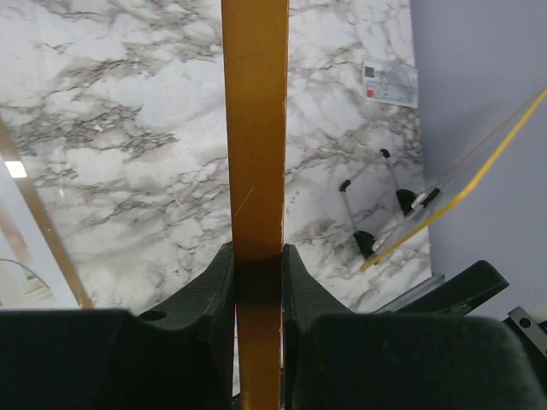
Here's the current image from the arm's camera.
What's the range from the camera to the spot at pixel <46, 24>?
Roughly 340 millimeters.

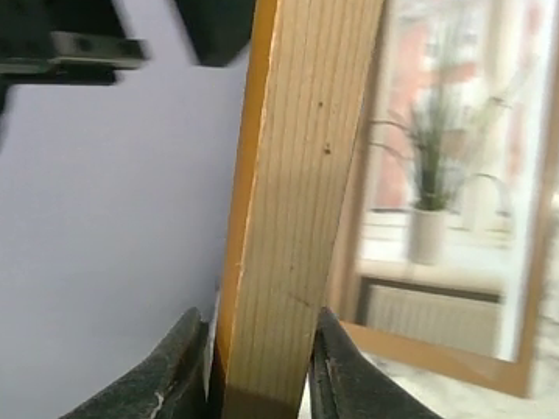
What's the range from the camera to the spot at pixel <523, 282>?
Roughly 436 millimeters.

